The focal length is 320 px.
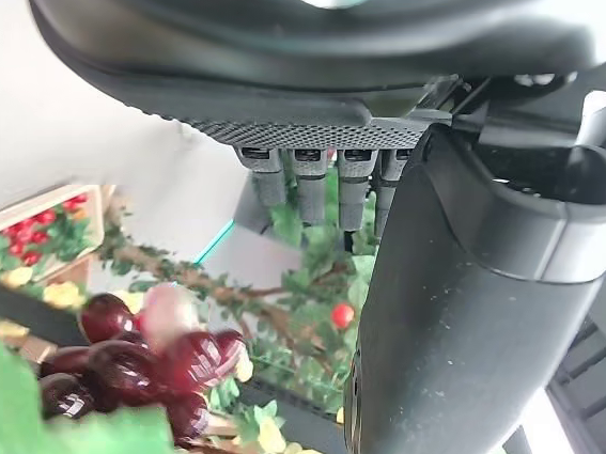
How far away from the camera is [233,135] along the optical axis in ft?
0.326

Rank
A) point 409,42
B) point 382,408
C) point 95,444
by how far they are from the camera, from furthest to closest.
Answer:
point 95,444 → point 382,408 → point 409,42

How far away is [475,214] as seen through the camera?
50 millimetres

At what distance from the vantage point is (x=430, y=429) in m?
0.070

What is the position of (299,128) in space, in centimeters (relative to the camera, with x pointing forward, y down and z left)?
(9.7, -2.8, 0.1)

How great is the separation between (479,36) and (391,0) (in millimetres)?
13

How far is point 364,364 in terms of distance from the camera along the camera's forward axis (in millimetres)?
86

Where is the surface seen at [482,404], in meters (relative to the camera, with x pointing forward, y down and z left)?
(0.064, 0.037, -0.038)

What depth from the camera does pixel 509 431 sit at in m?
0.068

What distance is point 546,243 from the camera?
46mm

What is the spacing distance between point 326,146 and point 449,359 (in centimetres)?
7.3

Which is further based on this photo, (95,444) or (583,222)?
(95,444)

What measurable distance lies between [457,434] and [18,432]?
158 millimetres

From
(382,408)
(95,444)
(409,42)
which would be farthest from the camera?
(95,444)

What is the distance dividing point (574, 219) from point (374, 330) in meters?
0.049

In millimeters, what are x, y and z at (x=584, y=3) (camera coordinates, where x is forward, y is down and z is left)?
(40, -28, -35)

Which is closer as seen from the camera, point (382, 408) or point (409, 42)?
point (409, 42)

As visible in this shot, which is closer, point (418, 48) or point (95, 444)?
point (418, 48)

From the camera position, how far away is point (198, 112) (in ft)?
0.214

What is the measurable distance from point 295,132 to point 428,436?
8.7 cm

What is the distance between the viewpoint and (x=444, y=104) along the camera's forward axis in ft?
0.218

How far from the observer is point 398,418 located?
7.3cm

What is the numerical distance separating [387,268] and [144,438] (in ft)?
0.531
